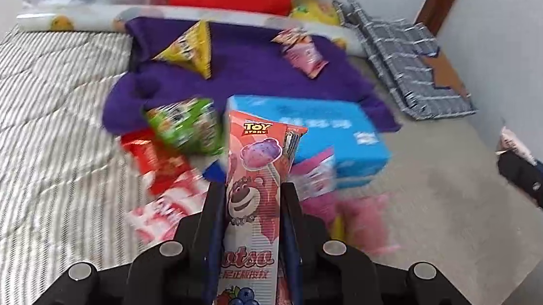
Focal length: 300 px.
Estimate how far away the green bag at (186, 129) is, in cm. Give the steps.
True size ~ 4.8 cm
Edges: (179, 102), (193, 155)
Size in the image = sqrt((193 - 179)**2 + (155 - 102)**2) = 55 px
Depth = focal length * true size / size in the image = 300 * 4.8 / 55 = 26.2 cm
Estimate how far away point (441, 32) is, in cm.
71.0
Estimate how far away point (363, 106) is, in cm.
41.1
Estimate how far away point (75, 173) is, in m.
0.242
